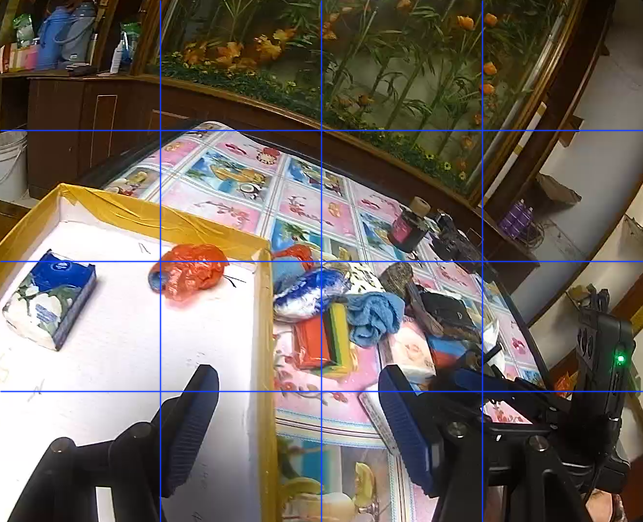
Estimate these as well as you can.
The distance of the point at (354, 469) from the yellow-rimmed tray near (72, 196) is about 35 centimeters.
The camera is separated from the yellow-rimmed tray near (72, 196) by 21 centimeters.
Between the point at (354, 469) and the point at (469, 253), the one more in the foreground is the point at (354, 469).
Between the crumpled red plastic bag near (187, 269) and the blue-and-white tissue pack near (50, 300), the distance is 11 centimeters.
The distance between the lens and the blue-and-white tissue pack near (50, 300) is 14 centimeters.
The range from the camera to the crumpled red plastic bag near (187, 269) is 22 centimeters.
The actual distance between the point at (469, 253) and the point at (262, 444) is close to 60 centimeters.
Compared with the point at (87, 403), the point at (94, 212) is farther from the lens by 10 centimeters.
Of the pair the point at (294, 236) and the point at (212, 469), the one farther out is the point at (294, 236).
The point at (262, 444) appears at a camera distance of 15 centimeters.
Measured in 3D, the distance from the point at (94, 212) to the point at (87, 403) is 19 centimeters.
